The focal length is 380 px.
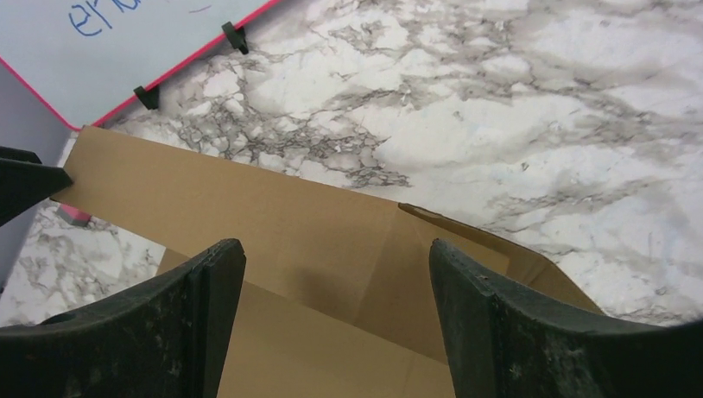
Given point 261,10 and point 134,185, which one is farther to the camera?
point 261,10

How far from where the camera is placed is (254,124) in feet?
1.49

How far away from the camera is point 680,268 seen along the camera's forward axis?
279 millimetres

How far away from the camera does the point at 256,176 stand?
20.5 centimetres

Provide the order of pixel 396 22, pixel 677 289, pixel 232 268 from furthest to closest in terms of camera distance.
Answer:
pixel 396 22 > pixel 677 289 > pixel 232 268

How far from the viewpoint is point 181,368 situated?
3.68 inches

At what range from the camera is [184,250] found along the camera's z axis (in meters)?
0.20

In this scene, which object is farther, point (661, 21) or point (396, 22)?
point (396, 22)

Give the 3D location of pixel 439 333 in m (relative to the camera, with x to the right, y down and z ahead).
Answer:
(0.037, 0.057, 0.157)

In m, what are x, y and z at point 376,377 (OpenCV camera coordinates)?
(0.022, 0.161, 0.335)

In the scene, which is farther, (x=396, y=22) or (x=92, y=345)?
(x=396, y=22)

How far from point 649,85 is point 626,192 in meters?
0.10

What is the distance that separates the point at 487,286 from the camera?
93mm

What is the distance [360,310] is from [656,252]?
0.859ft

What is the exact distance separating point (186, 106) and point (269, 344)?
33.2cm

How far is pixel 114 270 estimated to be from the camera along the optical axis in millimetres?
478

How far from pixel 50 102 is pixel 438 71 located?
518 mm

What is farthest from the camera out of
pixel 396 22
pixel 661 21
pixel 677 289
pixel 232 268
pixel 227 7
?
pixel 227 7

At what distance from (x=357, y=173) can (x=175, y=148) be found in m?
0.19

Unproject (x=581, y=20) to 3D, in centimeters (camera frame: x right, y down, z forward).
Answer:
(21.5, -16.7, 34.9)

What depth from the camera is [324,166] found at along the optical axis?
0.41 m

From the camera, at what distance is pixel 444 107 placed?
1.231 feet

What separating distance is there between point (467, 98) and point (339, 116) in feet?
0.44
